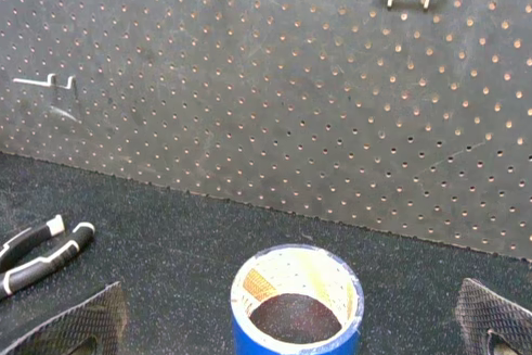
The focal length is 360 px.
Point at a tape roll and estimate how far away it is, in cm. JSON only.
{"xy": [293, 269], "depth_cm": 28.4}
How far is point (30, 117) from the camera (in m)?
0.443
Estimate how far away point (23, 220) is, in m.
0.358
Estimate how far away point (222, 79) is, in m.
0.354
